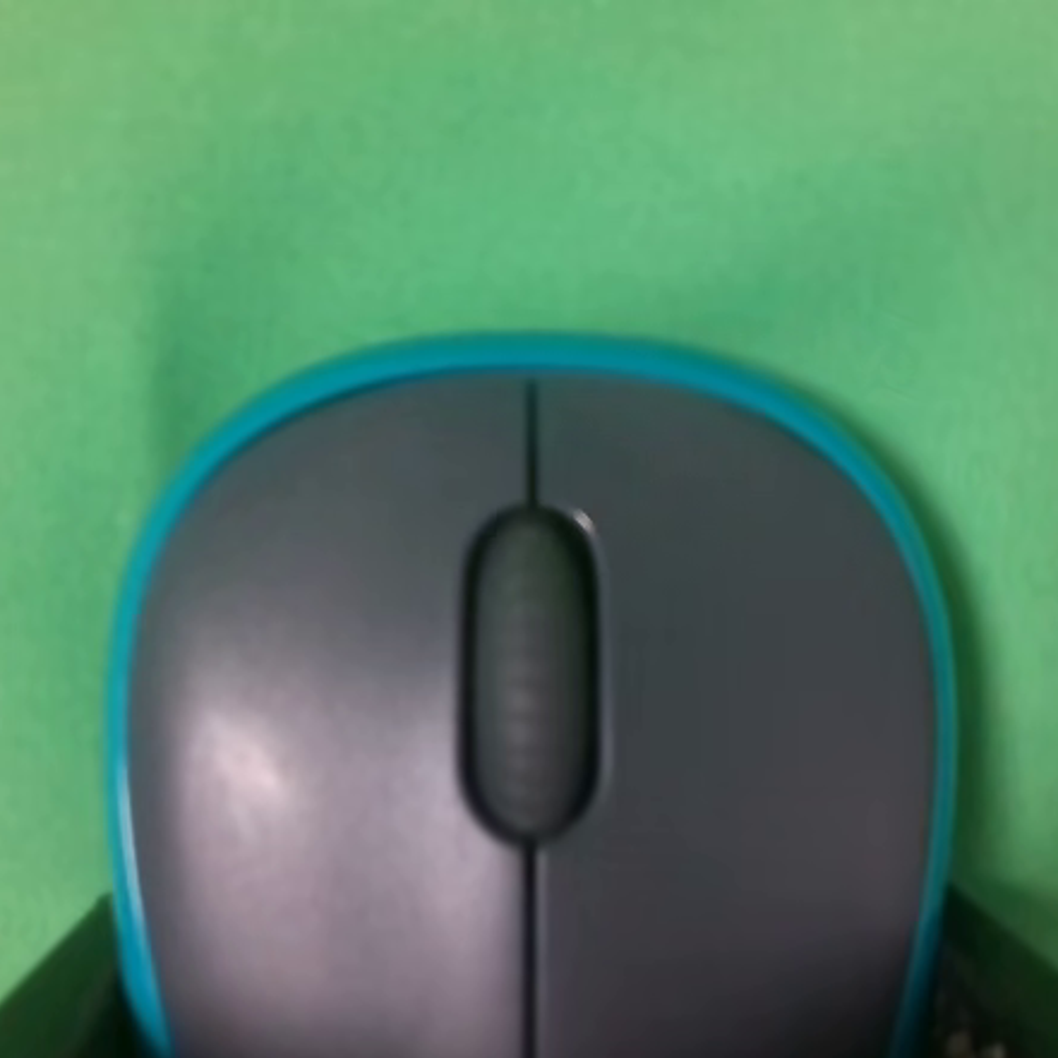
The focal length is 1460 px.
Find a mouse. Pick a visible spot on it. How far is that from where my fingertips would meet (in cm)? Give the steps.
Where the fingertips would meet: at (493, 941), depth ≈ 12.0 cm
Mouse: at (531, 768), depth ≈ 9.8 cm
Ahead = object depth − fingertip depth = 9.8 − 12.0 = -2.2 cm
Right of the fingertips ≈ 0.2 cm
Down from the fingertips ≈ -1.7 cm
Distance = √(ahead² + right² + down²) = √((-2.2)² + 0.2² + (-1.7)²) = 2.8 cm
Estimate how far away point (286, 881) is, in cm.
9.8
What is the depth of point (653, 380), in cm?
10.8
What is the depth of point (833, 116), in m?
0.114
